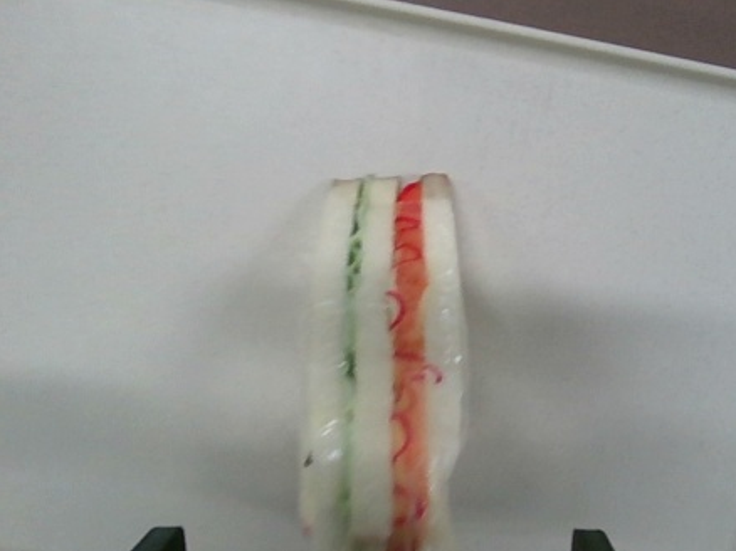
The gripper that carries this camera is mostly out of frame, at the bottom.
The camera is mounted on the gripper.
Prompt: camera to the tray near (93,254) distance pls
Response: 255mm

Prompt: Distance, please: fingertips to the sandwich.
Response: 53mm

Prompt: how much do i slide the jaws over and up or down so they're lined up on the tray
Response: 121mm to the left, 66mm up

